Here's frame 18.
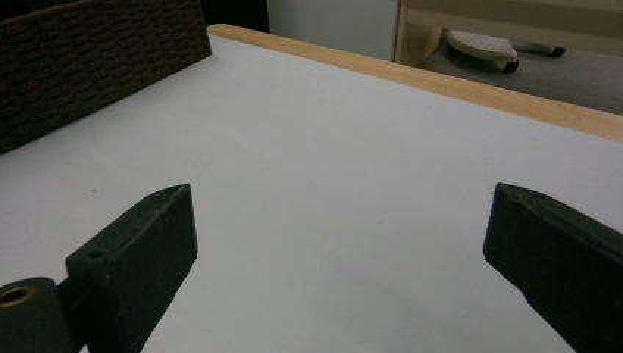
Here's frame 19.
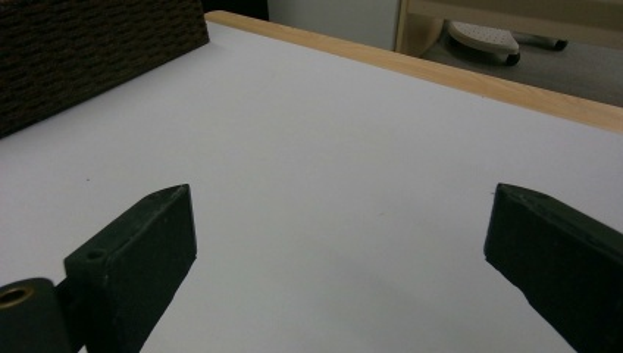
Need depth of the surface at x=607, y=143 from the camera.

304 mm.

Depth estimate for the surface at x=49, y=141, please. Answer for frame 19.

357 mm.

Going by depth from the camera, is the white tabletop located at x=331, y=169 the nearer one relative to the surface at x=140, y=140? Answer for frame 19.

Yes.

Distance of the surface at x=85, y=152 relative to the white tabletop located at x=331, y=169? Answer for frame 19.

264 mm.

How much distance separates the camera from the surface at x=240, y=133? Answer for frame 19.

348 mm.

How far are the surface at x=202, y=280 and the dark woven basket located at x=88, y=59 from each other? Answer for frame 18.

342 mm.

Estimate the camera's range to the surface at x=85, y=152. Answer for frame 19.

340 mm.

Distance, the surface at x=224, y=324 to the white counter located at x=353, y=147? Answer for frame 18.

207 mm.

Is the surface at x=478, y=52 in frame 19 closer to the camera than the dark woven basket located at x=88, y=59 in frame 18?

No.

